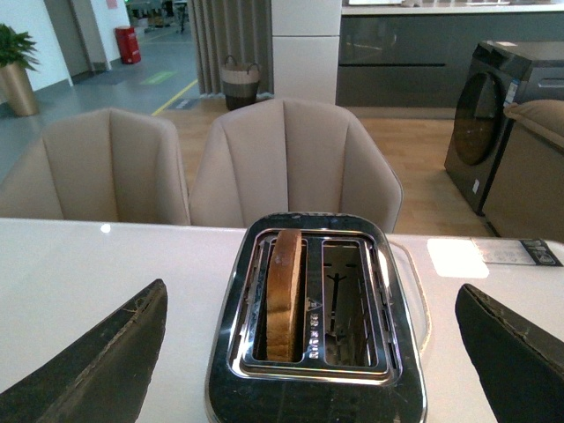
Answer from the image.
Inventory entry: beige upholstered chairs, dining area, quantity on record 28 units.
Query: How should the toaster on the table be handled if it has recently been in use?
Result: It should be allowed to cool and should be held only by its outer sides, away from the slots.
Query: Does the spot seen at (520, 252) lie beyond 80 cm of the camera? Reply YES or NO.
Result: NO
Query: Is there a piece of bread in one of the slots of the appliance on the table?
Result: Yes, there is.
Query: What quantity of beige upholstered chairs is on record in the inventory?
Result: The quantity on record is 28 units.
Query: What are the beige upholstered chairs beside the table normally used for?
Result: They are normally used for sitting at the table.
